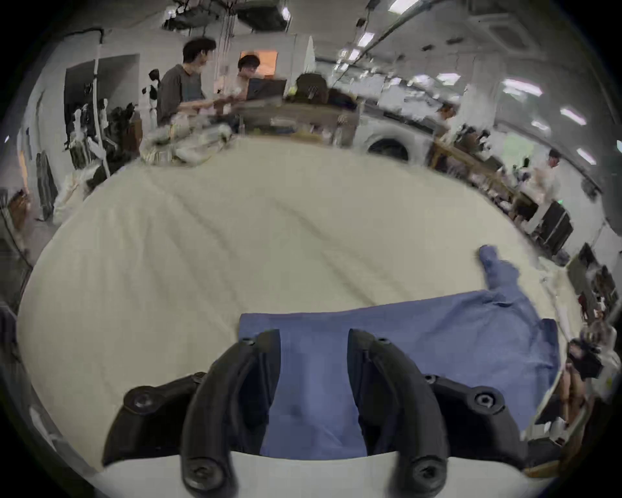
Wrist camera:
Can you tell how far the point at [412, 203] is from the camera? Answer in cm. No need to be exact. about 45 cm
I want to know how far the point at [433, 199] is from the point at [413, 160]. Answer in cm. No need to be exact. about 91 cm
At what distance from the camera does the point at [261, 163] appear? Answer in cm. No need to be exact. about 48 cm
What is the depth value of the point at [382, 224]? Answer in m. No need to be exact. about 0.34 m
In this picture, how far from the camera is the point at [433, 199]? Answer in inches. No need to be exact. about 20 in
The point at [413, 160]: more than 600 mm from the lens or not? yes
